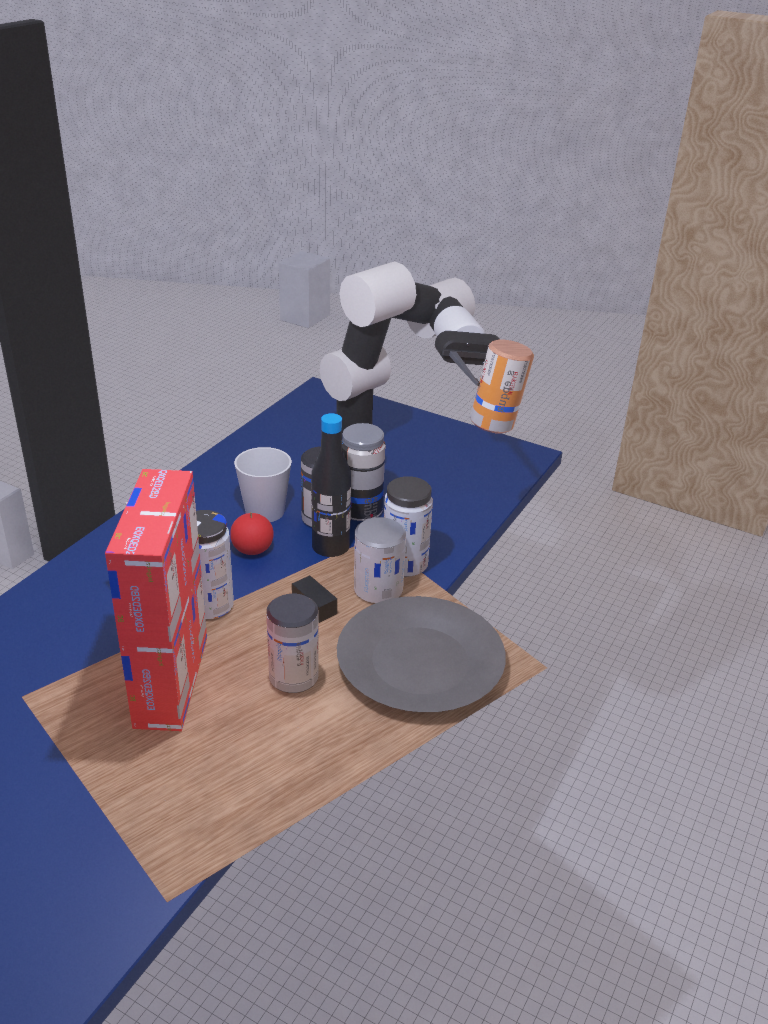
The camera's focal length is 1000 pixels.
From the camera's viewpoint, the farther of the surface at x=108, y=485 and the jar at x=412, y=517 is the surface at x=108, y=485.
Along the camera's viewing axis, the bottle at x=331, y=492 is 1.5 m out.
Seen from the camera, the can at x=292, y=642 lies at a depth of 1.3 m.
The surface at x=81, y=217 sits 4.5 m from the camera.
